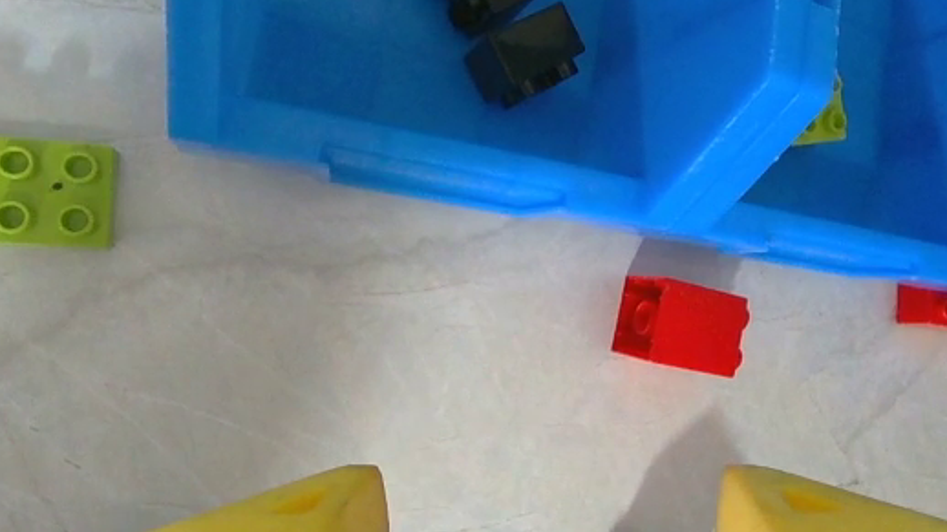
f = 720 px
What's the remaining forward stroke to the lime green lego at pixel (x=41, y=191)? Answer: 12.7 cm
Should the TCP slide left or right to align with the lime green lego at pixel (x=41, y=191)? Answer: left
